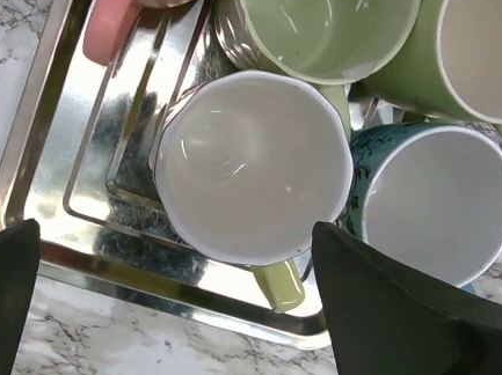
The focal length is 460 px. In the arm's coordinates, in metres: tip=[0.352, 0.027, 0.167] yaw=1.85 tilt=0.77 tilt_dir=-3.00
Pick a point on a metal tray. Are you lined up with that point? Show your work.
Metal tray: at (168, 285)
Where the gripper would land if it went straight down: (167, 210)
Error right in the image ≈ 0.009 m
Error up in the image ≈ -0.075 m
Image right, in the arm's axes = (cos(yaw), sin(yaw)) = (cos(1.85), sin(1.85)) = (-0.276, 0.961)
Image up, in the arm's axes = (-sin(yaw), cos(yaw)) = (-0.961, -0.276)
Move = error right * image right + error up * image up = 0.009 * (-0.276, 0.961) + (-0.075) * (-0.961, -0.276) = (0.070, 0.029) m
New position = tip + move = (0.352, 0.027) + (0.070, 0.029) = (0.422, 0.056) m
Distance to move = sqrt(0.070^2 + 0.029^2) = 0.076 m
Lined up (within 0.02 m)? 0.076 >= 0.02, so no
